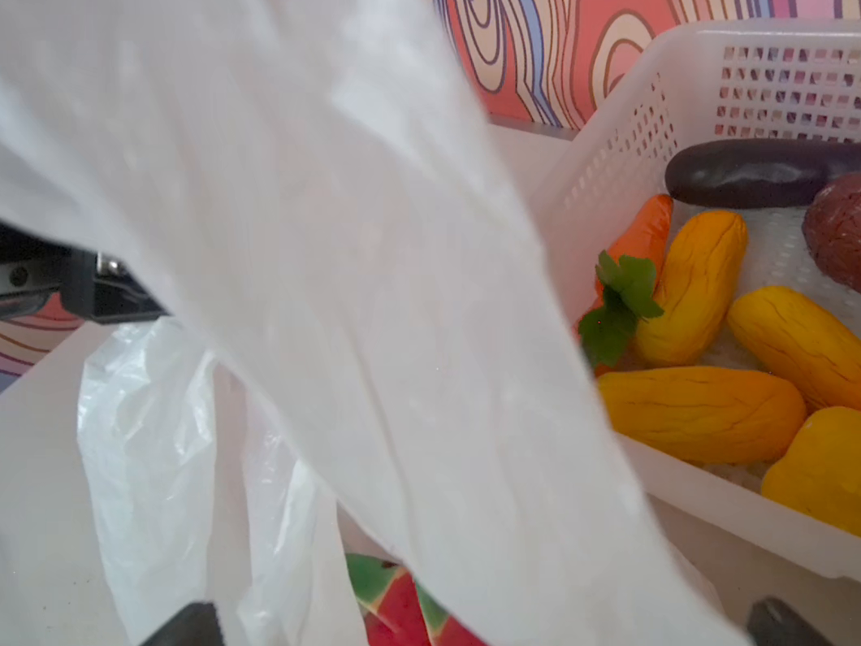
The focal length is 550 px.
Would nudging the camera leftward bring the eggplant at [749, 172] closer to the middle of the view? no
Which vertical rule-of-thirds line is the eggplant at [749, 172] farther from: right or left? left
